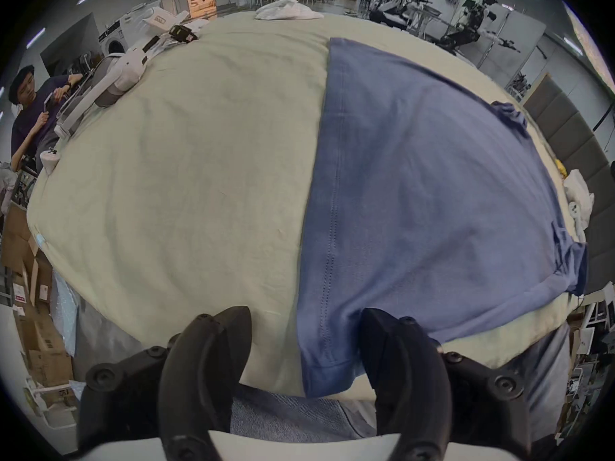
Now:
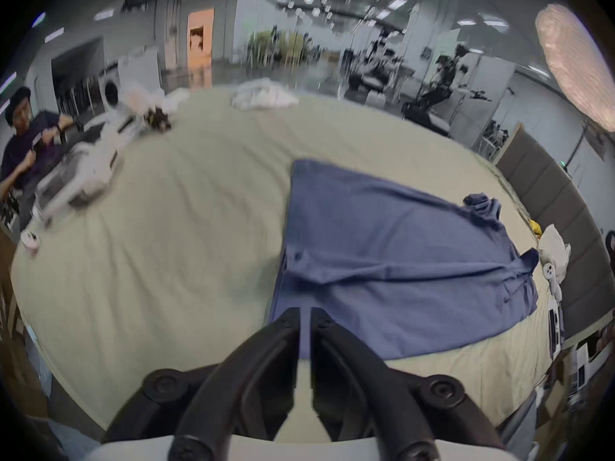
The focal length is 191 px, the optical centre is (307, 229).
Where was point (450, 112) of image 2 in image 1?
[478, 58]
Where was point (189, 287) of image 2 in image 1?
[233, 98]
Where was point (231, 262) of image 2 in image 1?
[279, 81]
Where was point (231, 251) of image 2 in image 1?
[278, 76]
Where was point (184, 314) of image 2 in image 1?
[225, 116]
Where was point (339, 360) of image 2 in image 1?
on the gripper
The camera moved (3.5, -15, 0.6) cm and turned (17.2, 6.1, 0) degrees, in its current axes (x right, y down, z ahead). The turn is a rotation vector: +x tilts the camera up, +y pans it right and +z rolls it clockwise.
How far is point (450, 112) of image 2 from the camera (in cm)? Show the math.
Match in image 1: (478, 58)
Lens distortion: too large to triangulate
Depth by eye ≈ 235.3 cm
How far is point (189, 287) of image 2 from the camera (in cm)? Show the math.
Match in image 1: (233, 98)
Lens distortion: too large to triangulate
Depth by eye ≈ 18.1 cm
